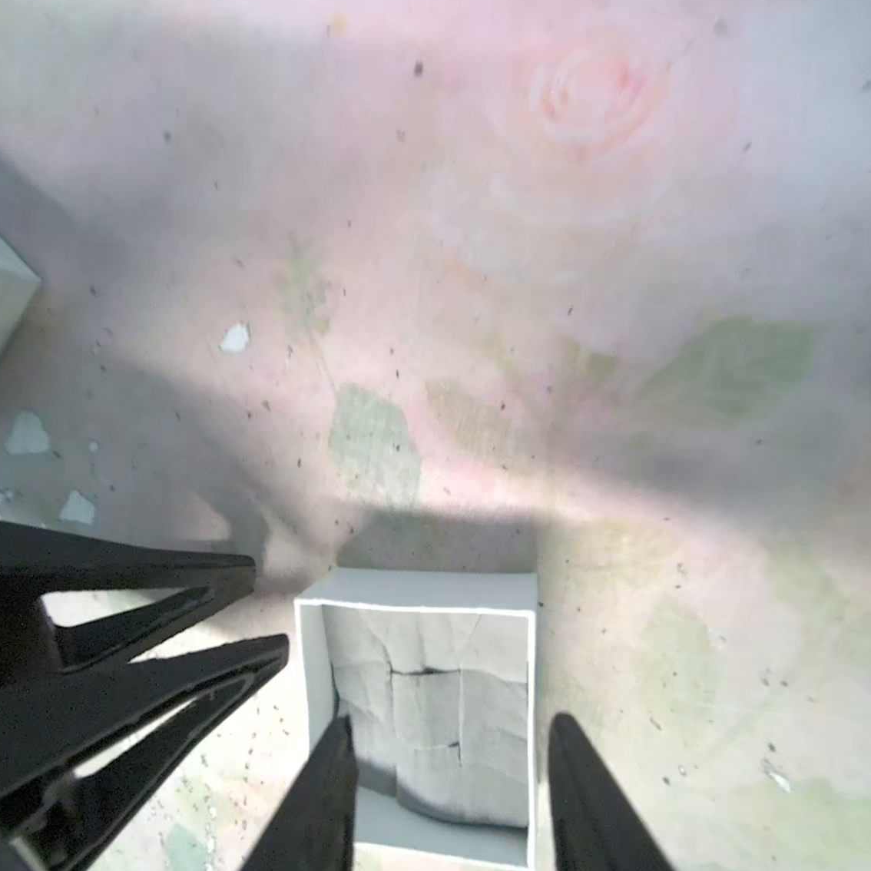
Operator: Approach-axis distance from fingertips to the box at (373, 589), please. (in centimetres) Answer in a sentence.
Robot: The forward offset of the box at (373, 589) from the gripper's fingertips along the tool axis is 6.7 cm.
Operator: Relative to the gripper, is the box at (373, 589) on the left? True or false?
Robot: True
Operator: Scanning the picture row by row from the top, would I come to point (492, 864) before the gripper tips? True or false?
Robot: False.
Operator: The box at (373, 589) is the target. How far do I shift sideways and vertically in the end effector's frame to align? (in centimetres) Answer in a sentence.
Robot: It's 2.2 cm left and 2.7 cm down in the gripper's frame.
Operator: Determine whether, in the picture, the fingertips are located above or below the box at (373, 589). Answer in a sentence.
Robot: The fingertips appear below the box at (373, 589) in the picture.
